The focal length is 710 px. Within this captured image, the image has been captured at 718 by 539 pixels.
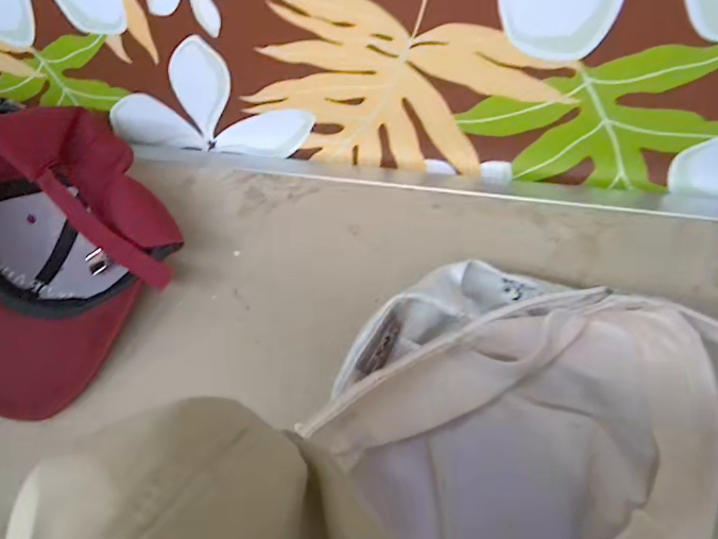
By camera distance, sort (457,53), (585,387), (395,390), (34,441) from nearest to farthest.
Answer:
(395,390) → (585,387) → (34,441) → (457,53)

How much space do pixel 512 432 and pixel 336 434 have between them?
0.107 m

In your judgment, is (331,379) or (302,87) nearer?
(331,379)

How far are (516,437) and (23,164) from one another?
14.88 inches

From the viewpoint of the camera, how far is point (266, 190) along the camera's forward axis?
636 mm

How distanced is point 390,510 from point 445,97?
0.325 m

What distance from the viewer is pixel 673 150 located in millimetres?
605

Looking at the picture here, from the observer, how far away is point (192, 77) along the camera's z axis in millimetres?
656

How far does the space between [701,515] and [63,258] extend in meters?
0.471

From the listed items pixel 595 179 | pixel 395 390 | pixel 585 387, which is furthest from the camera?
pixel 595 179

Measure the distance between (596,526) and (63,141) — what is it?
0.430 m

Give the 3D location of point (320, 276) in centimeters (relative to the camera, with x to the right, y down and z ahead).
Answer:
(-3.4, 0.5, 56.7)

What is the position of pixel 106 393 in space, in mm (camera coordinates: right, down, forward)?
(-185, 86, 500)

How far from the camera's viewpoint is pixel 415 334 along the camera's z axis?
0.462 metres

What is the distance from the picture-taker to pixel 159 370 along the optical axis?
51.2cm

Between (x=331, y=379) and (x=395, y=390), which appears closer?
(x=395, y=390)

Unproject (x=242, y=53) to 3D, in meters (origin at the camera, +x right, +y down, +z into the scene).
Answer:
(-0.105, -0.179, 0.627)

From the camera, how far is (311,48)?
1.995ft

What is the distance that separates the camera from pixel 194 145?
28.22 inches

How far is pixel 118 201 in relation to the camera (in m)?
0.540

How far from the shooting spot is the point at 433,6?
1.849 feet

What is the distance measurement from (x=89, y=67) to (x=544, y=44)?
0.413 meters

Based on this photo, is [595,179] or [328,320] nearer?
[328,320]
